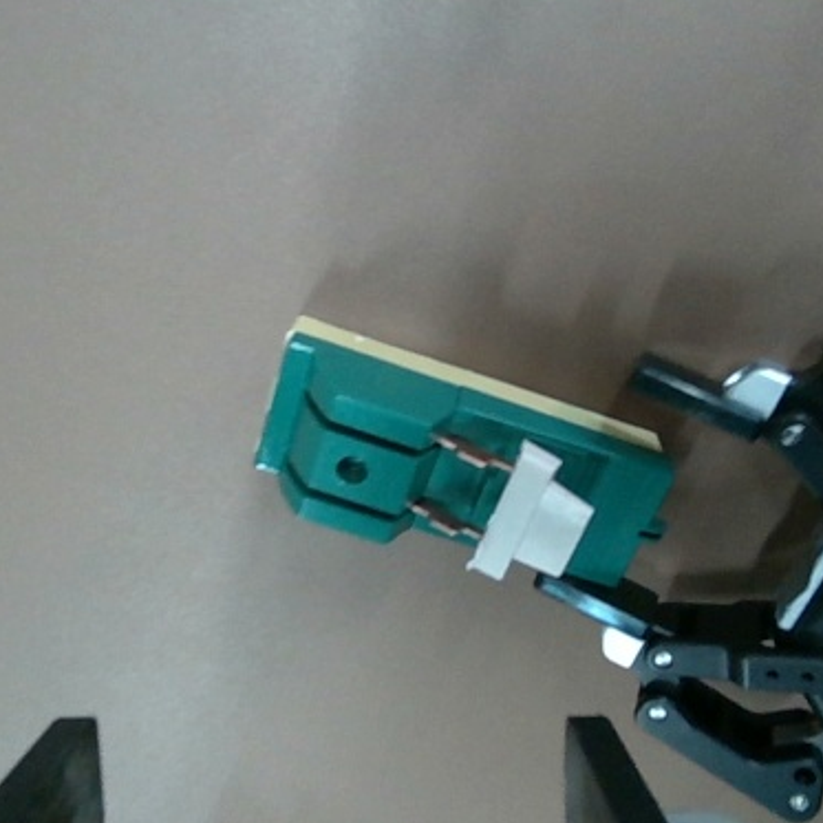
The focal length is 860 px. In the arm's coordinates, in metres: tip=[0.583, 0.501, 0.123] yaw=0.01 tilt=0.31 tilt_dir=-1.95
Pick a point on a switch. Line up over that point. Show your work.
Switch: at (435, 468)
Spot straight below the gripper: (377, 538)
Gap right in the image ≈ 0.015 m
Gap up in the image ≈ 0.015 m
Image right, in the arm's axes = (cos(yaw), sin(yaw)) = (cos(0.01), sin(0.01)) = (1.000, 0.010)
Image up, in the arm's axes = (-sin(yaw), cos(yaw)) = (-0.010, 1.000)
Move = gap right · image right + gap up · image up = 0.015 · (1.000, 0.010) + 0.015 · (-0.010, 1.000) = (0.015, 0.015) m
Goal = tip + move = (0.583, 0.501) + (0.015, 0.015) = (0.598, 0.516) m
Distance to move = √(0.015² + 0.015²) = 0.021 m
Lined up before the move (within 0.02 m)? 0.021 ≥ 0.02, so no
